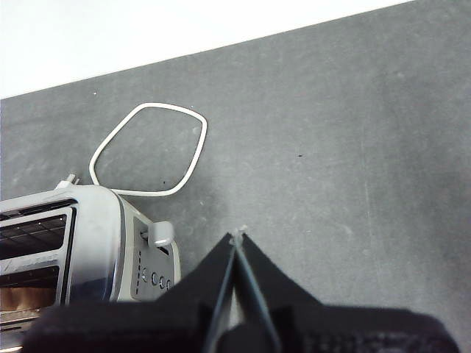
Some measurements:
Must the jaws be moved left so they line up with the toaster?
Yes.

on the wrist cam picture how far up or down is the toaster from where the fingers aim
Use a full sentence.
To line the gripper up with the toaster in its own frame, it must move 10.2 centimetres down.

